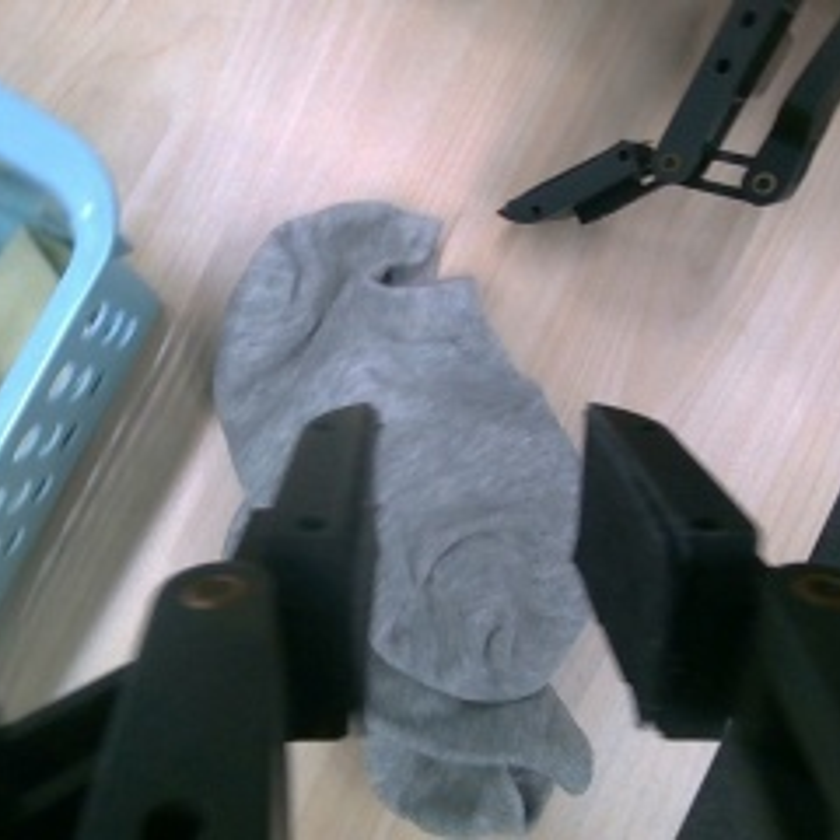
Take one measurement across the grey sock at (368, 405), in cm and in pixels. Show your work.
True size ≈ 13.2 cm
Edges: (270, 242), (539, 688)
Size in the image = √((539 - 270)² + (688 - 242)²) = 521 px
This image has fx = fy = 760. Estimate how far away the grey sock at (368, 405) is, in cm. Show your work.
Distance from the camera = focal length · true size / size in the image = 760 · 13.2 / 521 = 19.3 cm
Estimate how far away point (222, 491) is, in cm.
21.7
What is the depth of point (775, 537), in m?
0.236
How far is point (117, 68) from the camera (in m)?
0.211
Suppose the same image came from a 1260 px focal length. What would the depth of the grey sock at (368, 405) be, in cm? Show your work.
Distance from the camera = focal length · true size / size in the image = 1260 · 13.2 / 521 = 31.9 cm
